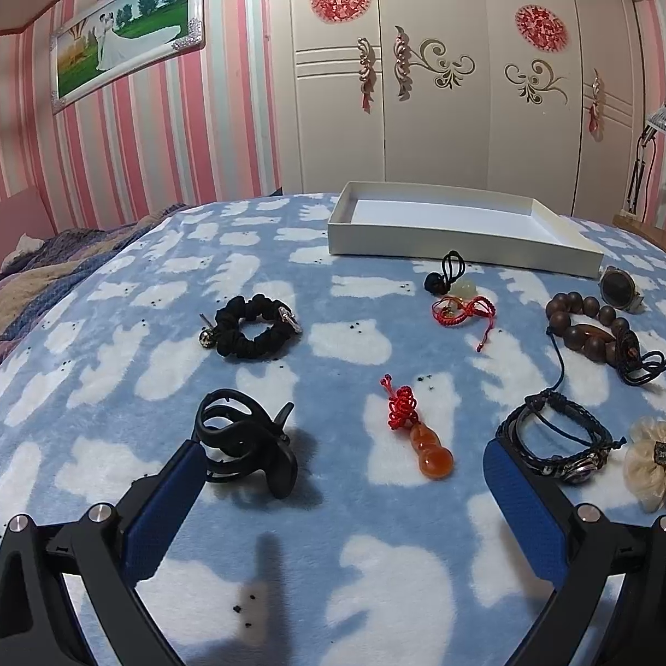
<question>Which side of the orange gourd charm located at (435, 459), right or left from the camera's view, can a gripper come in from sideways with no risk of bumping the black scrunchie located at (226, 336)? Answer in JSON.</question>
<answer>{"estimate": "right"}</answer>
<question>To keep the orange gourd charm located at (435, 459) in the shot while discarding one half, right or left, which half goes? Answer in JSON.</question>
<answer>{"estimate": "left"}</answer>
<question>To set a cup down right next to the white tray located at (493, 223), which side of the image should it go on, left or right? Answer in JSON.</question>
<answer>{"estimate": "right"}</answer>
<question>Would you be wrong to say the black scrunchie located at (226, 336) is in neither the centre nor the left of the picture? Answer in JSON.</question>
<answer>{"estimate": "yes"}</answer>
